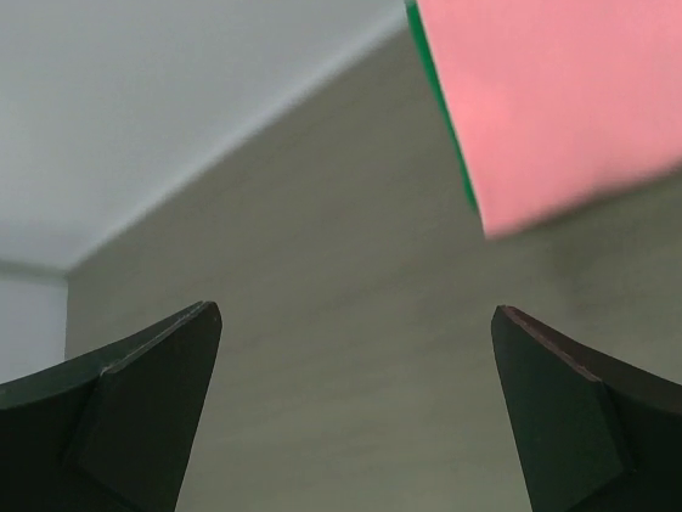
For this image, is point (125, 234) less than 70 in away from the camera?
yes
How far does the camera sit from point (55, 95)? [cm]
54.3 cm.
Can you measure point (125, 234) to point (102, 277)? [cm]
9.9 cm
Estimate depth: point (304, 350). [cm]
It's roughly 51.2 cm from the lens.
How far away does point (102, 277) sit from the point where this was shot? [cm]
It's roughly 87.6 cm from the lens.
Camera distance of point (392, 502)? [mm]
Point (392, 502) sits about 407 mm away.
